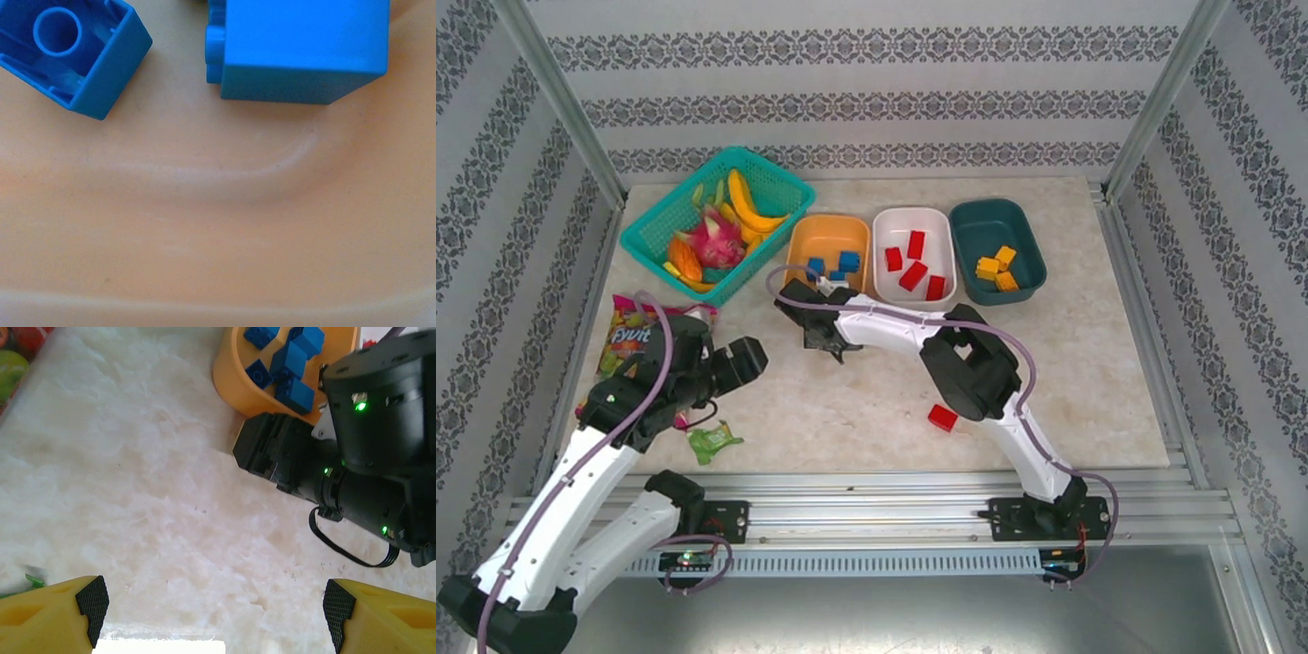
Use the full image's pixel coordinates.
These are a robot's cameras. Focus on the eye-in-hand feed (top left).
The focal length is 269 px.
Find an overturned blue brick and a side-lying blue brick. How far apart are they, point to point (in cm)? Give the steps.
Overturned blue brick: at (75, 55), depth ≈ 7.4 cm
Side-lying blue brick: at (300, 47), depth ≈ 6.1 cm
Offset in the image plane ≈ 5.8 cm
Depth offset = 7.4 - 6.1 = 1.3 cm
Straight-line distance = √(offset in the image plane² + depth offset²) = √(5.8² + 1.3²) = 5.9 cm
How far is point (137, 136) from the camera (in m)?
0.093
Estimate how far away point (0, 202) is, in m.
0.093
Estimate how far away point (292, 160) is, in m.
0.094
